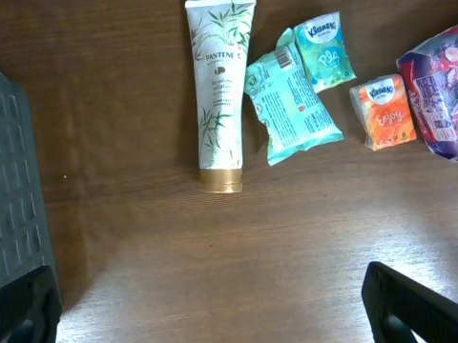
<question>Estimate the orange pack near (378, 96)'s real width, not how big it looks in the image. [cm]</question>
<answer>Somewhere near 5.3 cm.</answer>
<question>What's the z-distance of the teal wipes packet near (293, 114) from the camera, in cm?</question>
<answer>Approximately 32.8 cm.</answer>
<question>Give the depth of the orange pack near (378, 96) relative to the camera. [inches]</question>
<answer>Approximately 13.3 in.</answer>
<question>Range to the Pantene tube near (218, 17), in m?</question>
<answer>That's 0.328 m.</answer>
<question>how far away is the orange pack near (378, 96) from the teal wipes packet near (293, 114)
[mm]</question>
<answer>About 99 mm.</answer>
